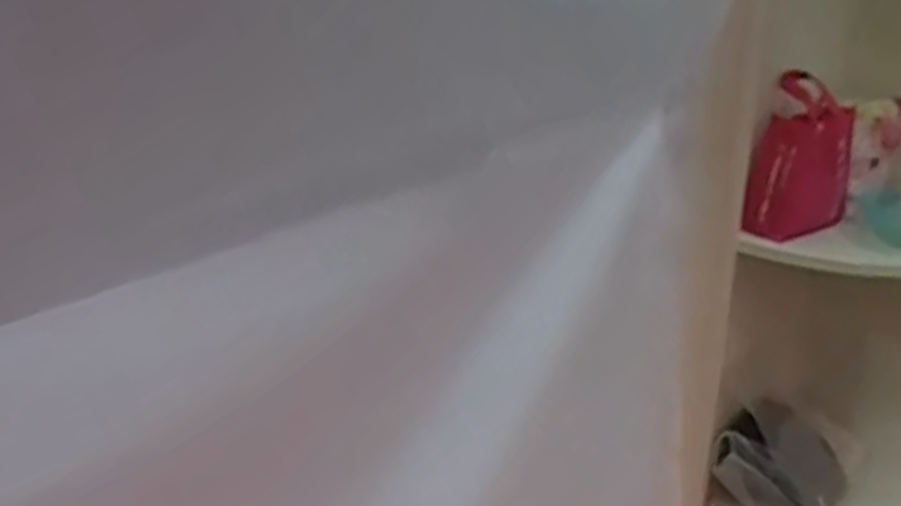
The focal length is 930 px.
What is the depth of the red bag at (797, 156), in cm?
175.6
